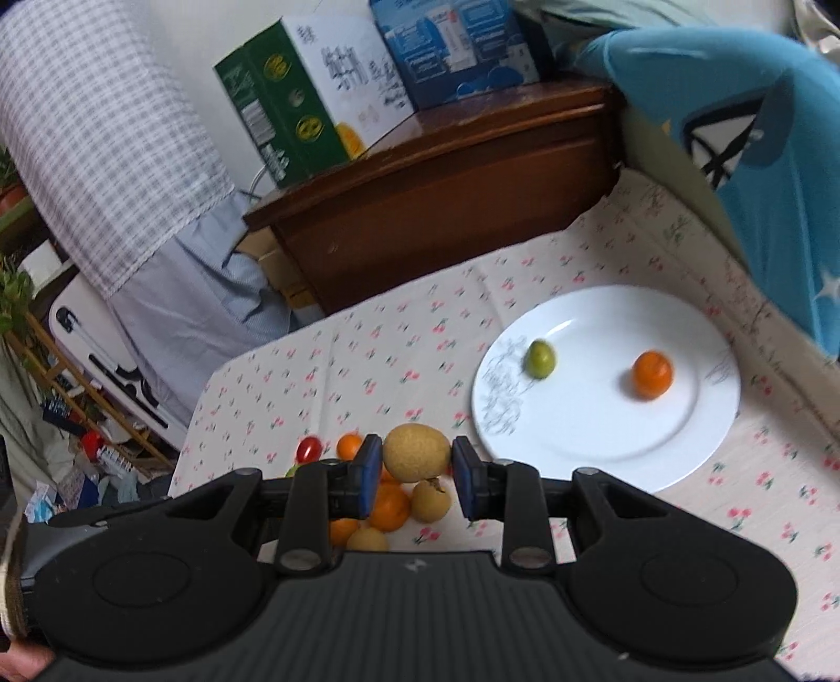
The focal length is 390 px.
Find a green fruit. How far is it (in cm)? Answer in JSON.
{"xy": [541, 360], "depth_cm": 28.5}
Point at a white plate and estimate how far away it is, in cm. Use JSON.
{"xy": [577, 435], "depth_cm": 24.6}
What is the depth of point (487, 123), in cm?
35.4
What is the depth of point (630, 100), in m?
0.283
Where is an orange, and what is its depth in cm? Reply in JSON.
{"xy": [651, 375], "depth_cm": 22.6}
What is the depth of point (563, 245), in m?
0.407
